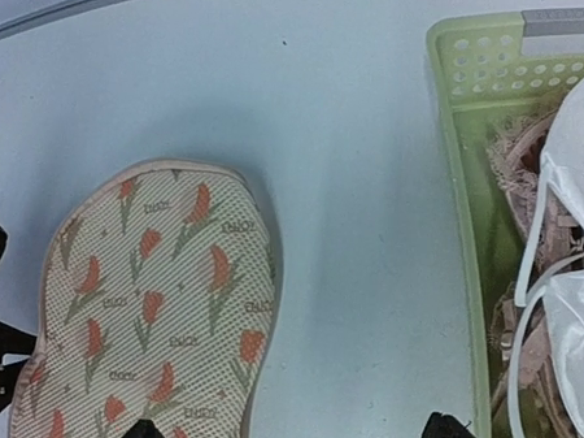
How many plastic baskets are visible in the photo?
One basket.

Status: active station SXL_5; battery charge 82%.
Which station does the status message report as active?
The active station is SXL_5.

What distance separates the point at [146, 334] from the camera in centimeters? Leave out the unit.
28.2

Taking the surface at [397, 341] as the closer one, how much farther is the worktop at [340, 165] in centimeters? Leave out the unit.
4.8

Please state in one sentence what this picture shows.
The picture shows a floral-patterned fabric item lying on a pale surface beside a plastic container holding several items.

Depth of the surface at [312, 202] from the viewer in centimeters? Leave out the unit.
31.2

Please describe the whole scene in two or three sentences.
A pale, bluish-white surface fills most of the view, with a cream fabric item bearing orange flowers and printed words lying on the left. On the right stands a light green plastic basket with round perforations, containing lacy brownish material and something white. Dark parts, probably belonging to the gripper, are visible at the left and bottom edges.

